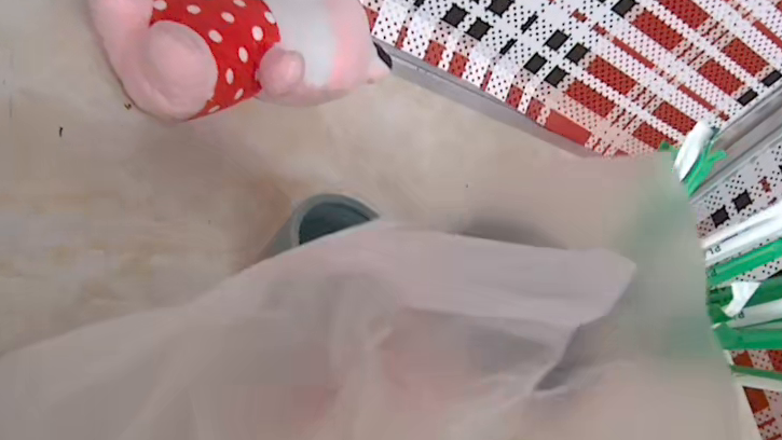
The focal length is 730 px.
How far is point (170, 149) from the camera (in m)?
0.454
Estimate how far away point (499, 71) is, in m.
0.779
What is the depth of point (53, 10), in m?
0.447
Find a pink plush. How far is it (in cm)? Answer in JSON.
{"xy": [208, 45], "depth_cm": 42.7}
